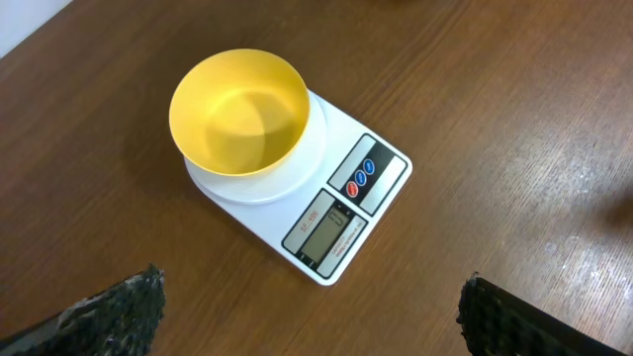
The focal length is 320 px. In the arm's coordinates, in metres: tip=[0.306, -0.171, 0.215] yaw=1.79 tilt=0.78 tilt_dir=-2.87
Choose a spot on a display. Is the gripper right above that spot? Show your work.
Display: pixel (328, 230)
Where the gripper would land: (327, 287)
Error right in the picture ≈ 0.001 m
Error up in the picture ≈ 0.051 m
Picture right, in the arm's axes = (cos(yaw), sin(yaw)) = (cos(1.79), sin(1.79)) = (-0.217, 0.976)
Picture up, in the arm's axes = (-sin(yaw), cos(yaw)) = (-0.976, -0.217)
Move = error right × picture right + error up × picture up = 0.001 × (-0.217, 0.976) + 0.051 × (-0.976, -0.217) = (-0.050, -0.010) m
Target = tip + move = (0.306, -0.171) + (-0.050, -0.010) = (0.256, -0.181) m
Length of the move = √((-0.050)² + (-0.010)²) = 0.051 m
Lined up (within 0.02 m)? 0.051 ≥ 0.02, so no
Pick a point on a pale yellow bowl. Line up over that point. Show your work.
Pale yellow bowl: pixel (240, 100)
Where the gripper would land: (327, 287)
Error right in the picture ≈ -0.086 m
Error up in the picture ≈ 0.176 m
Picture right, in the arm's axes = (cos(yaw), sin(yaw)) = (cos(1.79), sin(1.79)) = (-0.217, 0.976)
Picture up, in the arm's axes = (-sin(yaw), cos(yaw)) = (-0.976, -0.217)
Move = error right × picture right + error up × picture up = -0.086 × (-0.217, 0.976) + 0.176 × (-0.976, -0.217) = (-0.153, -0.122) m
Target = tip + move = (0.306, -0.171) + (-0.153, -0.122) = (0.153, -0.293) m
Length of the move = √((-0.153)² + (-0.122)²) = 0.196 m
Lined up before the move (within 0.02 m)? 0.196 ≥ 0.02, so no
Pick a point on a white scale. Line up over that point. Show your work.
White scale: pixel (311, 206)
Where the gripper would land: (327, 287)
Error right in the picture ≈ -0.016 m
Error up in the picture ≈ 0.074 m
Picture right, in the arm's axes = (cos(yaw), sin(yaw)) = (cos(1.79), sin(1.79)) = (-0.217, 0.976)
Picture up, in the arm's axes = (-sin(yaw), cos(yaw)) = (-0.976, -0.217)
Move = error right × picture right + error up × picture up = -0.016 × (-0.217, 0.976) + 0.074 × (-0.976, -0.217) = (-0.069, -0.032) m
Target = tip + move = (0.306, -0.171) + (-0.069, -0.032) = (0.237, -0.203) m
Length of the move = √((-0.069)² + (-0.032)²) = 0.076 m
Lined up before the move (within 0.02 m)? 0.076 ≥ 0.02, so no
